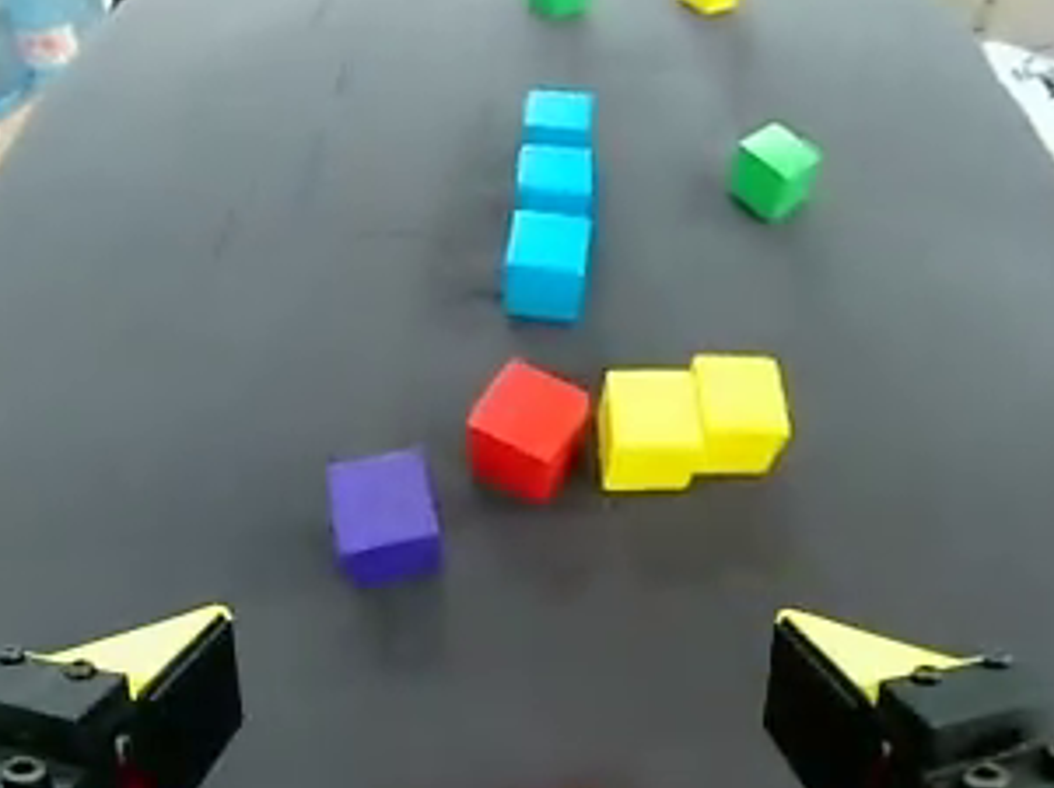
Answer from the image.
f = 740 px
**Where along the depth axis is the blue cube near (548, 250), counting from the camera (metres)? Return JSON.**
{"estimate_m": 0.277}

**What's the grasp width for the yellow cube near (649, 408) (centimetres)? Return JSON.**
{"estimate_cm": 3.2}

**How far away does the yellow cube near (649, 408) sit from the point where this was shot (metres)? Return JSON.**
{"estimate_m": 0.238}

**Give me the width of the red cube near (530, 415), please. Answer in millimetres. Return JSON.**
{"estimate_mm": 35}

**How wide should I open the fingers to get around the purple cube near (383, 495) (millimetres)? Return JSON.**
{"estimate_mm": 30}

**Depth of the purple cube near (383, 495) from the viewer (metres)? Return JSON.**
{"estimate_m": 0.218}

